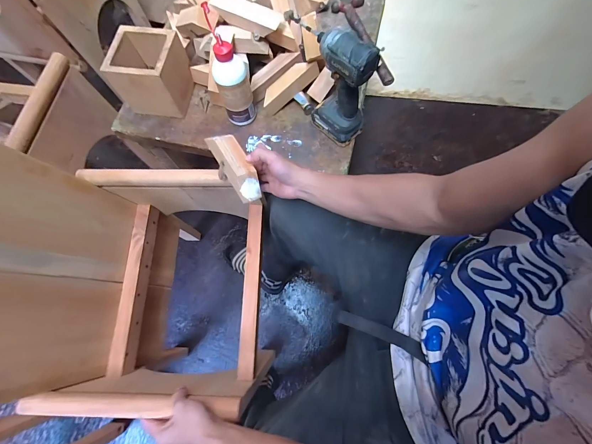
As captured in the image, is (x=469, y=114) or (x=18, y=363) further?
(x=469, y=114)

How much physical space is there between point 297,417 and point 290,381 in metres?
0.56

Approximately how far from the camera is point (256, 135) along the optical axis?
0.69 metres

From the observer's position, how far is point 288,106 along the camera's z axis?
714 mm

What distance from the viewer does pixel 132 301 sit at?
66.1cm

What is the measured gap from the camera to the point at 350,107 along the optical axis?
0.57 meters

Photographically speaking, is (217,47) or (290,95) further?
(290,95)

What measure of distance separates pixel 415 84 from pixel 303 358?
1.31 m

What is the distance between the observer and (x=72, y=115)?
786mm

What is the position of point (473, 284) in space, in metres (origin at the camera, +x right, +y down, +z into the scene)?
(0.211, 0.074, 0.333)

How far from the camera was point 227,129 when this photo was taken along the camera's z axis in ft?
2.29

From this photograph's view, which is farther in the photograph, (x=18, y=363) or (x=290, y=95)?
(x=290, y=95)

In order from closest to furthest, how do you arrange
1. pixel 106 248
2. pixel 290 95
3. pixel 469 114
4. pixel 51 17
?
pixel 106 248 → pixel 290 95 → pixel 51 17 → pixel 469 114

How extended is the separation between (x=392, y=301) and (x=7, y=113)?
1396 millimetres

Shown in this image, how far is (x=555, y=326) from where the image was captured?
0.794ft

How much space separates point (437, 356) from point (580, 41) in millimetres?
1622

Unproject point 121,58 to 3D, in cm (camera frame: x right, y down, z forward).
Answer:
(-43.3, -40.6, 69.7)

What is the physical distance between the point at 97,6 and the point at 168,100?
818 mm

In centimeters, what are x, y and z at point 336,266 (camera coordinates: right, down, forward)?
(8.3, 8.9, 56.5)

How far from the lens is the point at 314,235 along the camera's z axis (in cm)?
59.7

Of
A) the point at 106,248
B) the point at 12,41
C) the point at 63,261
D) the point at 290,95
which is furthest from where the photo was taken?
the point at 12,41

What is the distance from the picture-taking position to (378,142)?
1.25m

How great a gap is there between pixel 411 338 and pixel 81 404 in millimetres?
560
